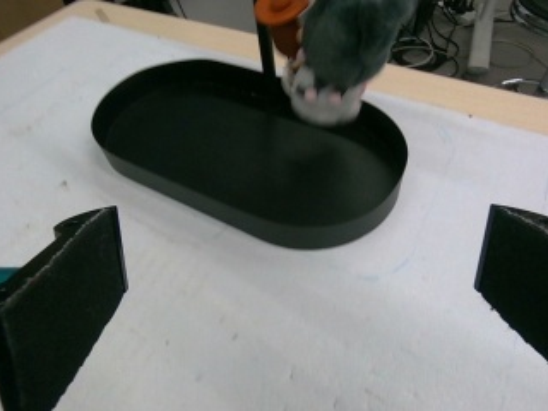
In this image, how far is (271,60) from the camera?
0.34 metres

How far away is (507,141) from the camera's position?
1.065 ft

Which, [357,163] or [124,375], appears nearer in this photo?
[124,375]

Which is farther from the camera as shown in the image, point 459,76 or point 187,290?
point 459,76

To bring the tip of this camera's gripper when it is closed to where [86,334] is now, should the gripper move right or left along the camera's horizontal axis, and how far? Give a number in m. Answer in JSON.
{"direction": "left", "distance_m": 0.043}

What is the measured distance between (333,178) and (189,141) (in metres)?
0.14

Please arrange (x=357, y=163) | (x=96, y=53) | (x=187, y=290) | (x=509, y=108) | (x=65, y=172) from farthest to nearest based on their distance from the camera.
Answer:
1. (x=96, y=53)
2. (x=509, y=108)
3. (x=65, y=172)
4. (x=357, y=163)
5. (x=187, y=290)

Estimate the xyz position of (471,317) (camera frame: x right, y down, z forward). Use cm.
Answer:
(12.2, 6.9, 23.4)

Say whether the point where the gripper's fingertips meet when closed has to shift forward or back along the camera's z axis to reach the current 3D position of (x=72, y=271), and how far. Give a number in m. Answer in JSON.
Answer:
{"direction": "back", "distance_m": 0.043}

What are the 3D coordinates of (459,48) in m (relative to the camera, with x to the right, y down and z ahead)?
(0.745, -0.630, 1.512)

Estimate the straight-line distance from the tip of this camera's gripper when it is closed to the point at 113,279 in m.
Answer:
0.05

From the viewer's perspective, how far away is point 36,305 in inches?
2.35

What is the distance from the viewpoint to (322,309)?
24.4 centimetres

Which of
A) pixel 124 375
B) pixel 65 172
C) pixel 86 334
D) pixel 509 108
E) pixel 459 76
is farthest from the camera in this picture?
pixel 459 76

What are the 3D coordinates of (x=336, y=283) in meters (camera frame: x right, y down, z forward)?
(0.042, 0.053, 0.255)

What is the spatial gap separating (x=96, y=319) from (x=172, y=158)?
0.918 feet

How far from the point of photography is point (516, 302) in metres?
0.08

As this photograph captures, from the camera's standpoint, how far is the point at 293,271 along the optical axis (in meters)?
0.26

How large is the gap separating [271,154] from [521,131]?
0.22m

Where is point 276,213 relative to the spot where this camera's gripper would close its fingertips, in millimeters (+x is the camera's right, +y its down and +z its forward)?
(-3, 0, 182)

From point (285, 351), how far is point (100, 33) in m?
0.52

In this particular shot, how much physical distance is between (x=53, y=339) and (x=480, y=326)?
239 mm

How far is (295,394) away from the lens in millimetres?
213

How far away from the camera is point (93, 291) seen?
0.251ft

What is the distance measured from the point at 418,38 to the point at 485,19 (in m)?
0.29

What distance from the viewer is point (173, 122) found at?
37.6cm

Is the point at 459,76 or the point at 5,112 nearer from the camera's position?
the point at 5,112
